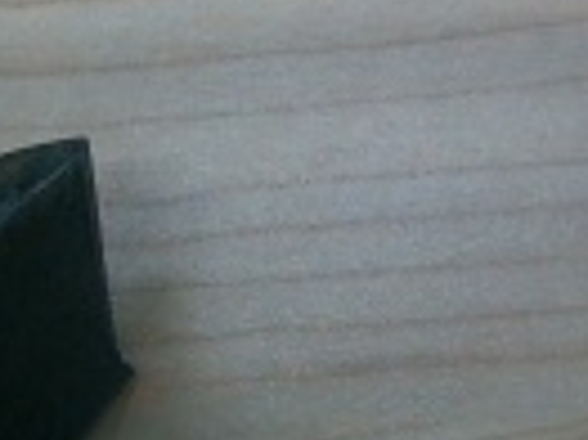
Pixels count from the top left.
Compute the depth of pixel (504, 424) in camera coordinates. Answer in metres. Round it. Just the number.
0.09

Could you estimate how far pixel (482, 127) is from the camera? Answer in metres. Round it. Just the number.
0.10

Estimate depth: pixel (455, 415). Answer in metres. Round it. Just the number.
0.09

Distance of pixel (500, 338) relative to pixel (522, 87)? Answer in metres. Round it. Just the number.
0.03

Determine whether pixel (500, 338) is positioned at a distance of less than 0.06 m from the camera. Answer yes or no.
no

